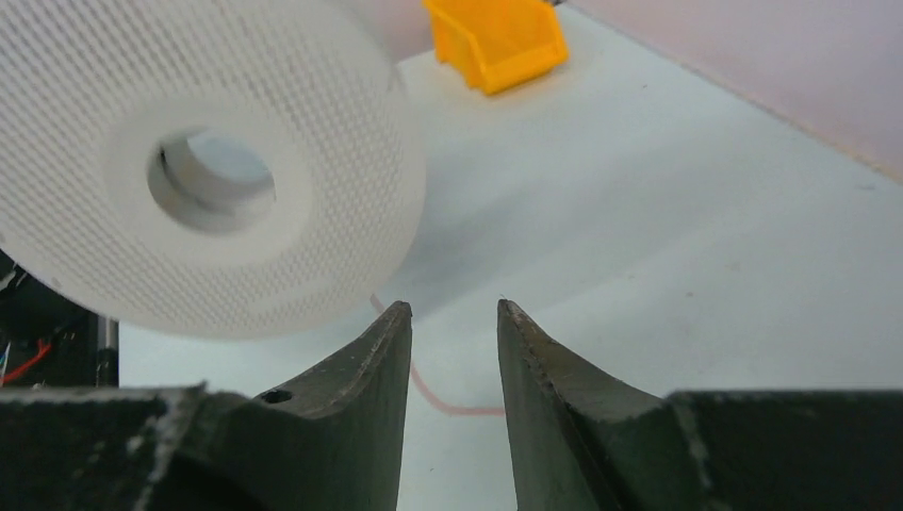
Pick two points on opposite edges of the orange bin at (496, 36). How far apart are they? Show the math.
Physical size ≈ 18.3 cm
Edge pixels: (434, 47), (567, 47)
Apparent size = 567 - 434 = 133 px
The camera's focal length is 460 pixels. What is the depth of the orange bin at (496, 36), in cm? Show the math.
Depth = focal length · physical size / apparent size = 460 · 18.3 / 133 = 63.3 cm
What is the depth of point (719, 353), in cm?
33.9
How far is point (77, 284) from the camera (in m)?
0.218
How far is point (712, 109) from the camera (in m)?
0.524
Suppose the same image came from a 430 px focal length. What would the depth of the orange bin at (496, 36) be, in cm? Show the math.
Depth = focal length · physical size / apparent size = 430 · 18.3 / 133 = 59.2 cm
